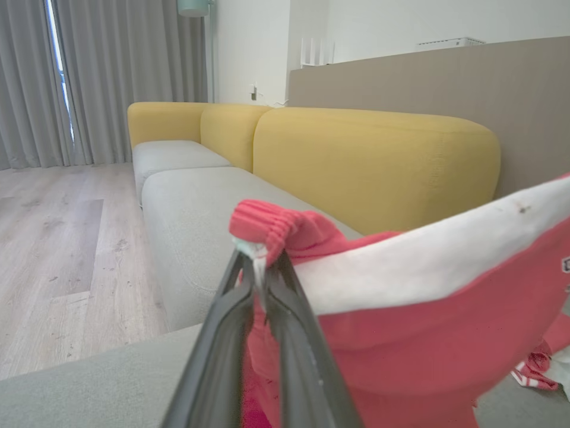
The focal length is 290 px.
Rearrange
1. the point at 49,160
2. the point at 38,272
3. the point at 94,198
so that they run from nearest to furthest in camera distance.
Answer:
the point at 38,272 < the point at 94,198 < the point at 49,160

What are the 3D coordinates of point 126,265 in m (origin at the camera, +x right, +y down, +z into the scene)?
(-0.715, 0.231, 1.234)

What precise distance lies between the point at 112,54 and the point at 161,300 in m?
2.977

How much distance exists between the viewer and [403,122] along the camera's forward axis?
0.870 m

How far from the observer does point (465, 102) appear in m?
0.947

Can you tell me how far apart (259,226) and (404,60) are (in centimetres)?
125.7

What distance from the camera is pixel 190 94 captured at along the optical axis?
3.340 metres

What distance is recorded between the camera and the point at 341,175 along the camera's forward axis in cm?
102.5

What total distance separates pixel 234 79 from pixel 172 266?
2340mm

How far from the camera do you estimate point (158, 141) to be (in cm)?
237.6

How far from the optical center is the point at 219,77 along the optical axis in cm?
296.5

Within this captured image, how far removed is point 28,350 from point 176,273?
0.575 metres

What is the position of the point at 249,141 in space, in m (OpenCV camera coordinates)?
(-0.210, -0.424, 1.711)

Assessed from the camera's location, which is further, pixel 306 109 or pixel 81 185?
pixel 81 185

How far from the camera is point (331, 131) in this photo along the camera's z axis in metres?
1.081

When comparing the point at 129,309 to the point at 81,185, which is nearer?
the point at 129,309

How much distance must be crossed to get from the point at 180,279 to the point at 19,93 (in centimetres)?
332.5

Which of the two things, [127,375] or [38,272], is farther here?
[38,272]

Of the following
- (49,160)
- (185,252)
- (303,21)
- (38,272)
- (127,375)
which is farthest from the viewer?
(49,160)

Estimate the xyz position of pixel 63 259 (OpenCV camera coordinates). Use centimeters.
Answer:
(-102.2, 20.9, 123.0)

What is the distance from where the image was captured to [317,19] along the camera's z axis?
71.16 inches

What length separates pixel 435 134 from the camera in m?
0.767

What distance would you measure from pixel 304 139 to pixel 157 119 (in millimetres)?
1837
